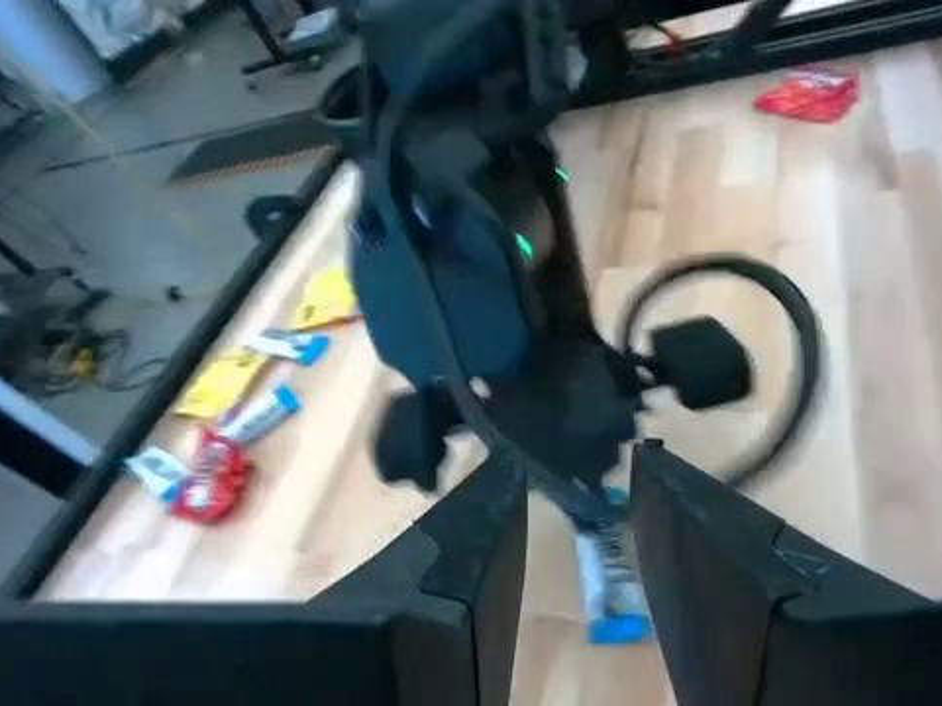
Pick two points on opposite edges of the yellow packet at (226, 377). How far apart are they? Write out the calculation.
Real size ~ 7.5 cm
Edge pixels: (197, 417), (246, 351)
Size in the image = sqrt((246 - 197)**2 + (417 - 351)**2) = 82 px
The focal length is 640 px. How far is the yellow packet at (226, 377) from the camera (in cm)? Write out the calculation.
Distance from the camera = focal length * real size / size in the image = 640 * 7.5 / 82 = 58.5 cm
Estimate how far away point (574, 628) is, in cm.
34.1
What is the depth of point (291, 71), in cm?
401.8
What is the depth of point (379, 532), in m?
0.426
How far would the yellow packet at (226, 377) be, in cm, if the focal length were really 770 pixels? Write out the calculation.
Distance from the camera = focal length * real size / size in the image = 770 * 7.5 / 82 = 70.4 cm
